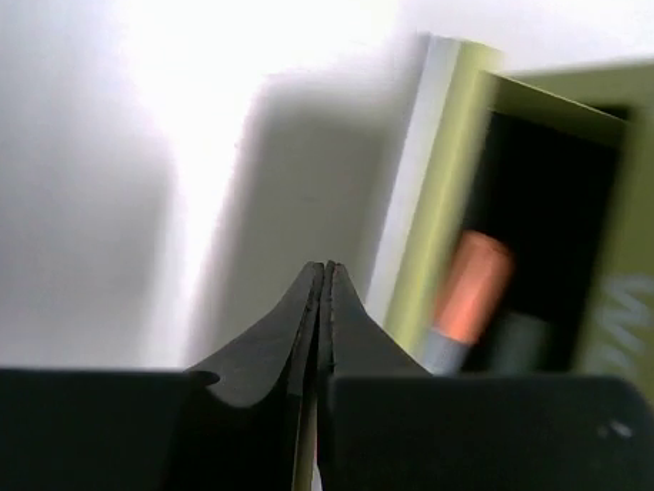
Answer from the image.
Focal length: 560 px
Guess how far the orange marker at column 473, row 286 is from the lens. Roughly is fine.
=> Around 23 cm
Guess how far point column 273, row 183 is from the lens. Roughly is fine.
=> Around 30 cm
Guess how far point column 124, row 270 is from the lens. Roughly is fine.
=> Around 28 cm
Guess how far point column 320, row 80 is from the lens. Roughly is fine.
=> Around 30 cm
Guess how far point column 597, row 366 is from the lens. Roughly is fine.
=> Around 19 cm
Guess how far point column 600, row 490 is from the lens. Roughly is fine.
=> Around 3 cm
